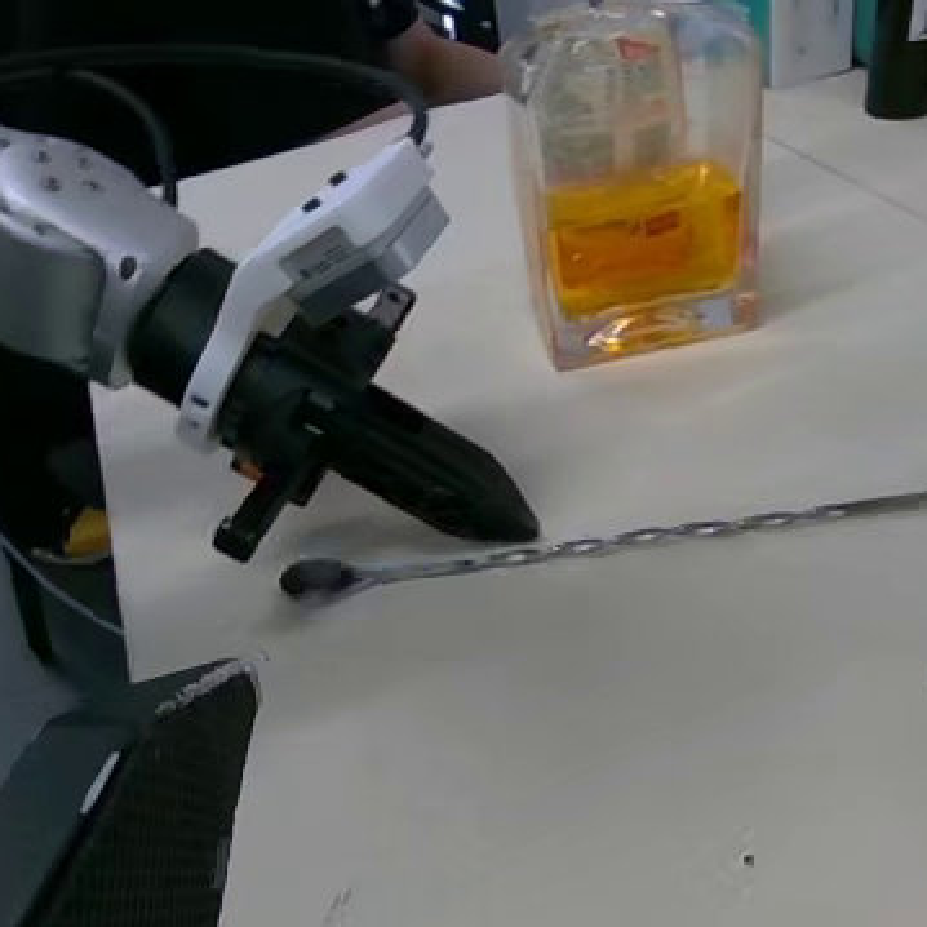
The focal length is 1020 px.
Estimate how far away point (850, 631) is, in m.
0.297
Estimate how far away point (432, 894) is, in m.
0.256
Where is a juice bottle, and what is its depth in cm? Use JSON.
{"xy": [636, 117], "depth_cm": 36.9}
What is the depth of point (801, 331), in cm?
41.7
